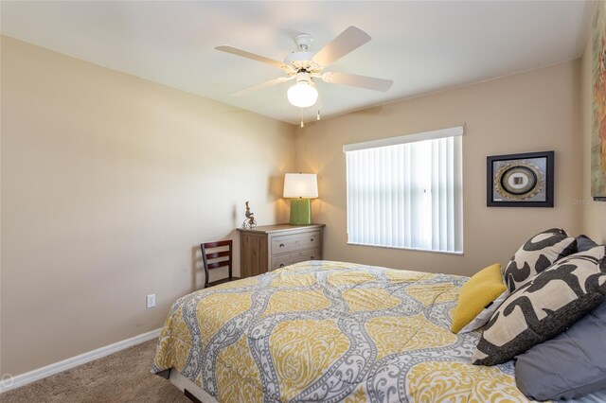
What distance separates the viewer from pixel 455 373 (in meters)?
1.05

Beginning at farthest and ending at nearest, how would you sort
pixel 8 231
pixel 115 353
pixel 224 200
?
pixel 224 200 > pixel 115 353 > pixel 8 231

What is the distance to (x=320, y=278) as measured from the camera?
2.31 metres

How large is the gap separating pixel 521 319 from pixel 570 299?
0.53 ft

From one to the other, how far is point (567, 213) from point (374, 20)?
2286 millimetres

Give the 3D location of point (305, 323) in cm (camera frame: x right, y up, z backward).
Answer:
(1, -59, -149)

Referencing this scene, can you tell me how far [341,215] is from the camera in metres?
4.09

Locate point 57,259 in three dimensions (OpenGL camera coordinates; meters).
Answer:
(-1.90, -0.45, -2.38)

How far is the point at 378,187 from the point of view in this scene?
379 cm

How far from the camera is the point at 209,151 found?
344cm

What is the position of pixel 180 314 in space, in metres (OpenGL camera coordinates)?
(-0.74, -0.68, -1.85)

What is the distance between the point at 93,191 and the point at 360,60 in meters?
2.46

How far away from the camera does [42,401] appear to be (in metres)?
2.03

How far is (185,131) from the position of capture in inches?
126

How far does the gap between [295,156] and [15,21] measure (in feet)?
10.3

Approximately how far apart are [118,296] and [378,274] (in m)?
2.26

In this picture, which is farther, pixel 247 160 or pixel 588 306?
pixel 247 160

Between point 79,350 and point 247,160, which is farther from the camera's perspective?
point 247,160

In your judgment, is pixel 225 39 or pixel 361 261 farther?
pixel 361 261

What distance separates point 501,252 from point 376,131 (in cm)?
184

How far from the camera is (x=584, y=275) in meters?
1.03

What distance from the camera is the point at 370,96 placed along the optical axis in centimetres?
338

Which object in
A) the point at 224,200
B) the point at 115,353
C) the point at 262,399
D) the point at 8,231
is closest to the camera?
the point at 262,399
